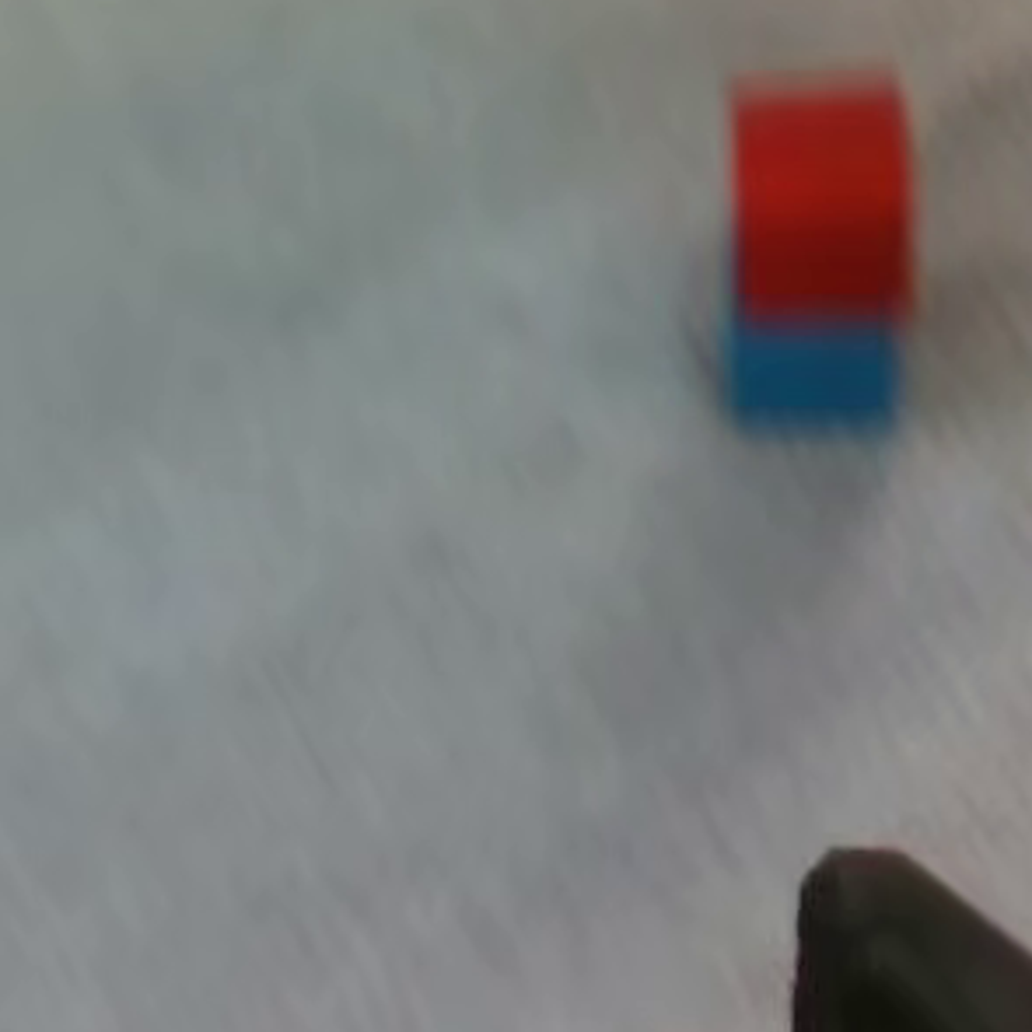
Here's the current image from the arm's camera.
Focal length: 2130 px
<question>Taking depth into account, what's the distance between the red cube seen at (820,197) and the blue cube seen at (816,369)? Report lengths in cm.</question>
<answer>roughly 4.9 cm</answer>
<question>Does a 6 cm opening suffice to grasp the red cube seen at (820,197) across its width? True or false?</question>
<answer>true</answer>
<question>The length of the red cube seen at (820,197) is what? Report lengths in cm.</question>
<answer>roughly 5.8 cm</answer>
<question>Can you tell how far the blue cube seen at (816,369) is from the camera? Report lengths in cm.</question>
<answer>roughly 51.7 cm</answer>
